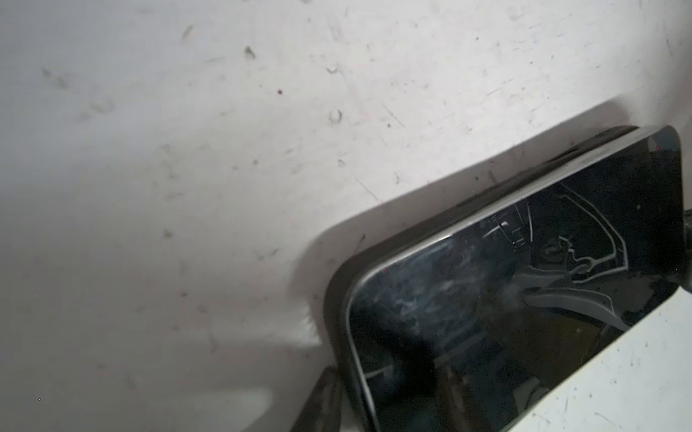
Question: Could you check which is nearer to the camera, the surface at column 661, row 345 or the black phone case @ column 337, row 293?
Answer: black phone case @ column 337, row 293

Question: Where along the depth axis is the screen @ column 510, row 293, counting from the camera? Report lengths in cm. Round it. Just the number.
Answer: 10

Question: Determine whether the surface at column 605, row 57 or the surface at column 296, row 342 is closer to the camera.
Answer: surface at column 296, row 342

Question: How far is the surface at column 198, row 314 located from the screen @ column 510, row 293? Report lengths in cm. Round it. Just the number.
Answer: 8

